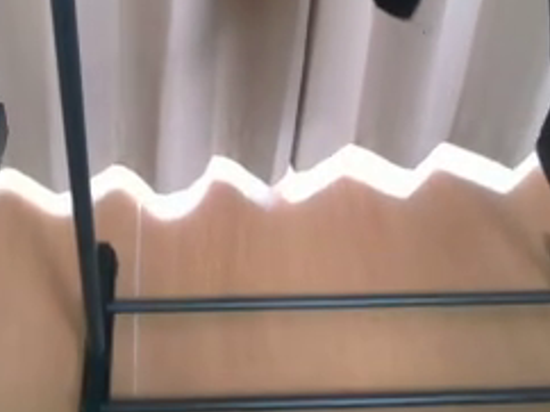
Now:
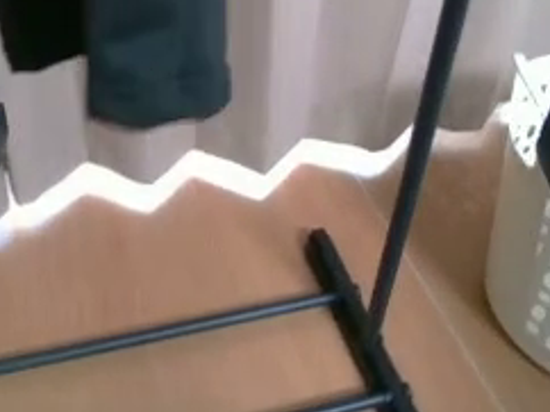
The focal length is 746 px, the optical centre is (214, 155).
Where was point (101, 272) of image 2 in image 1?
[361, 238]
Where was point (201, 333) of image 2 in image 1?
[454, 306]
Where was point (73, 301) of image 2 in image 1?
[338, 258]
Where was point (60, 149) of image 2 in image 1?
[338, 124]
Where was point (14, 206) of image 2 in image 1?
[289, 168]
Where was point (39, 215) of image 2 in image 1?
[306, 180]
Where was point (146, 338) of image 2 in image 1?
[407, 300]
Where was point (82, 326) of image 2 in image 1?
[347, 281]
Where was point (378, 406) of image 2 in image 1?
out of view
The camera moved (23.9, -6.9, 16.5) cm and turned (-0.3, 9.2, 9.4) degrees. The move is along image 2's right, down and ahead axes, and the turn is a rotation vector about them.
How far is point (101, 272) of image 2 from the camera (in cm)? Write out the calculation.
Match in image 1: (361, 238)
Lens distortion: small
Without the rotation = (361, 238) rotated by (0.3, -9.2, -9.4) degrees = (251, 218)
Parallax in x = 251 - 101 = 150 px
Pixels from centre = 251 - 214 = 37 px
Depth = (focal length * move right - pixels from centre * move ahead) / parallax = (746 * 23.9 - 37 * 16.5) / 150 = (17829.4 - 610.5) / 150 = 17218.9 / 150 = 114.8 cm
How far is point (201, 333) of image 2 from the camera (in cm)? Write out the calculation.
Match in image 1: (454, 306)
Lens distortion: small
Without the rotation = (454, 306) rotated by (0.3, -9.2, -9.4) degrees = (348, 266)
Parallax in x = 348 - 201 = 147 px
Pixels from centre = 348 - 214 = 134 px
Depth = (focal length * move right - pixels from centre * move ahead) / parallax = (746 * 23.9 - 134 * 16.5) / 147 = (17829.4 - 2211) / 147 = 15618.4 / 147 = 106.2 cm
